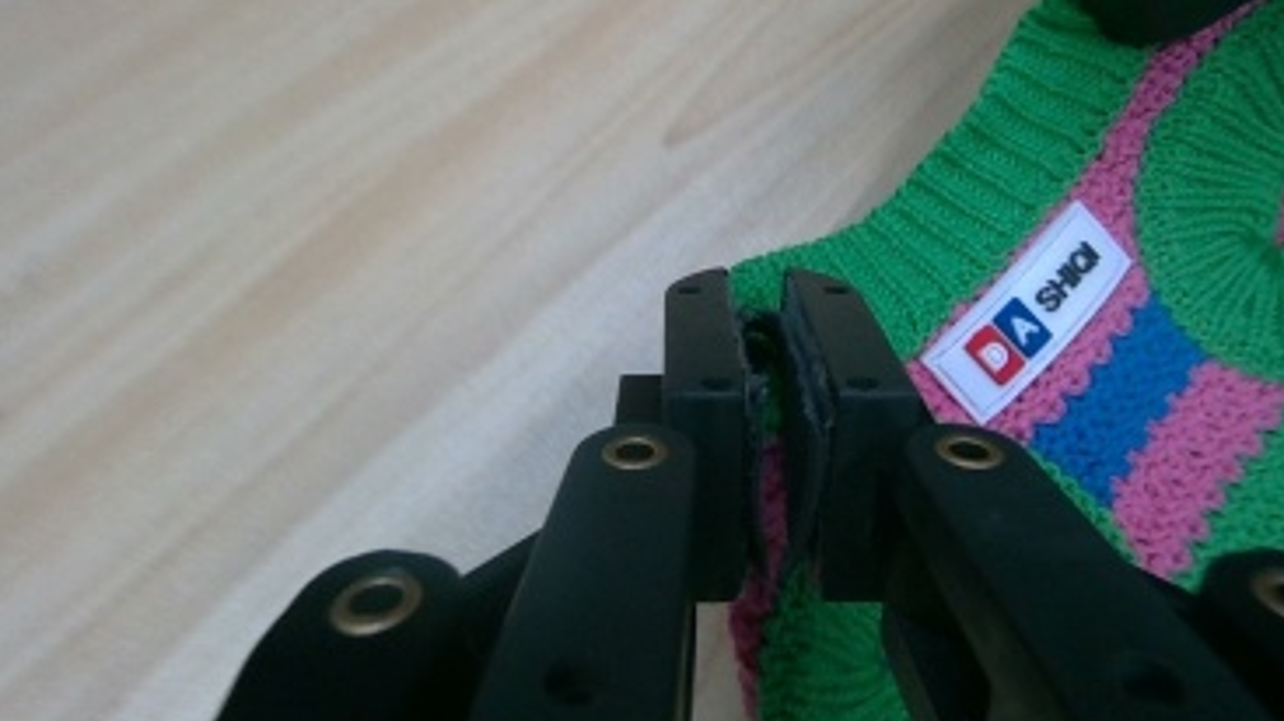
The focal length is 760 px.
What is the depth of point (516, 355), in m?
0.142
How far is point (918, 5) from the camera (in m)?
0.176
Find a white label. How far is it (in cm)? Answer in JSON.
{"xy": [1002, 344], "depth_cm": 10.9}
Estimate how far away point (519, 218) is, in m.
0.155
